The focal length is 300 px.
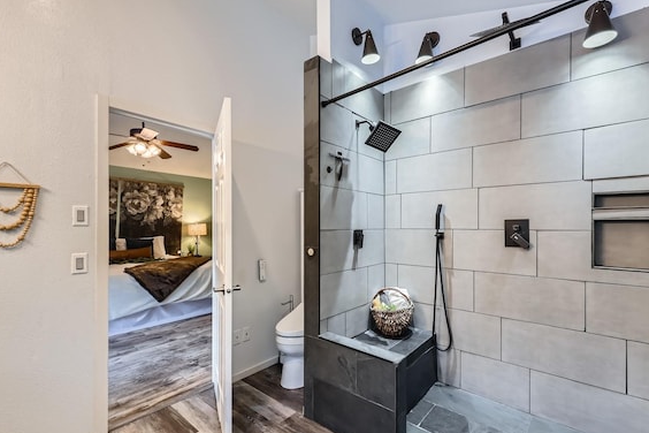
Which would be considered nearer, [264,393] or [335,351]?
[335,351]

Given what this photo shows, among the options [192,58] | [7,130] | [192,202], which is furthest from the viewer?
[192,202]

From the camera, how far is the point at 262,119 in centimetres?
262

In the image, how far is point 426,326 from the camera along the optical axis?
216 centimetres

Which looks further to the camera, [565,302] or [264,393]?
[264,393]

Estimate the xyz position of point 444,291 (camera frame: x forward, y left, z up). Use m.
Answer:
(2.09, -0.84, -0.53)

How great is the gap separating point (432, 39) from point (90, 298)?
2784 mm

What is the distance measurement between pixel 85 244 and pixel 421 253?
212 cm

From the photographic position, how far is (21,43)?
1.49m

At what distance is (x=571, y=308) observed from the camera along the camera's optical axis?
5.40 ft

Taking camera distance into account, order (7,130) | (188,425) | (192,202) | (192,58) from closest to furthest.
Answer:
(7,130), (188,425), (192,58), (192,202)

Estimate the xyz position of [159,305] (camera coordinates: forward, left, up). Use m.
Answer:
(3.64, 2.05, -1.11)

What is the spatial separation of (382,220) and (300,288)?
111 cm

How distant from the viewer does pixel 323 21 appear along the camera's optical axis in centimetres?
204

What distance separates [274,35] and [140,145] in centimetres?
203

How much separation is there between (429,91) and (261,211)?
63.2 inches

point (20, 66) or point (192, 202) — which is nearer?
point (20, 66)

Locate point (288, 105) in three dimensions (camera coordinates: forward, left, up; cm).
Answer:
(284, 34, 104)

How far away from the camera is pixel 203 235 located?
6.31m

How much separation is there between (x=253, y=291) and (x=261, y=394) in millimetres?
777

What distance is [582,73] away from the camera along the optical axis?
1.66m

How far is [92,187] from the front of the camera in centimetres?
168

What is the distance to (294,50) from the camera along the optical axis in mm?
2918
